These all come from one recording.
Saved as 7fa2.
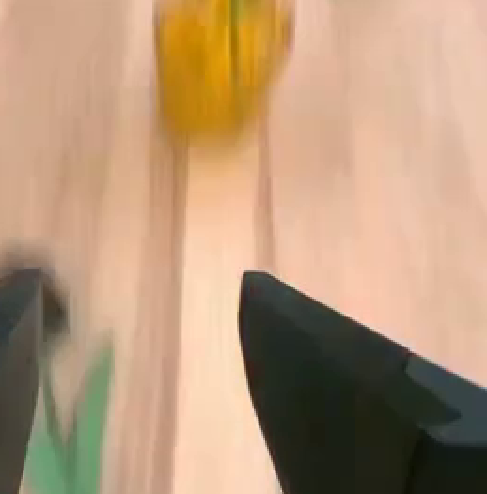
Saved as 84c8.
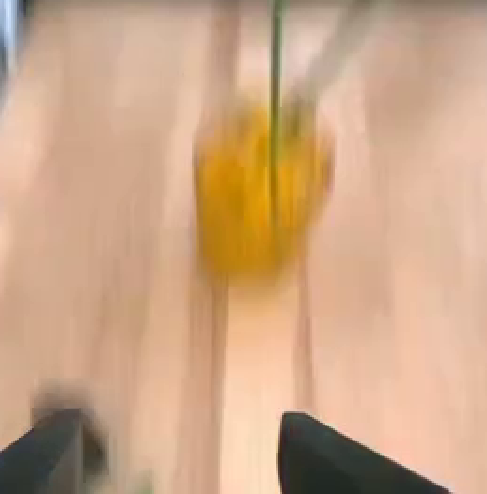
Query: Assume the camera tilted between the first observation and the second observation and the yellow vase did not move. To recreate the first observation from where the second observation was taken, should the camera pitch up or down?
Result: down
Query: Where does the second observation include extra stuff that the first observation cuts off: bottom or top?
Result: top
